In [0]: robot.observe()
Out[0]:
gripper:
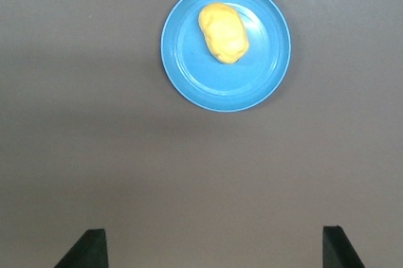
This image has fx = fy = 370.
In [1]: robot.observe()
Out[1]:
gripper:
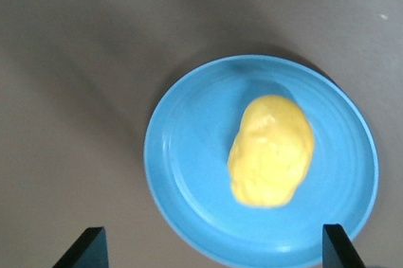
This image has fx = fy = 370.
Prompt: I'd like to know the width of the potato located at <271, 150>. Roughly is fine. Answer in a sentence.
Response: The breadth of the potato located at <271, 150> is about 6 cm.

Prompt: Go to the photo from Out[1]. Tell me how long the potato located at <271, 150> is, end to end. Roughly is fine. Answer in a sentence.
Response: The real-world length of the potato located at <271, 150> comes to approximately 9 cm.

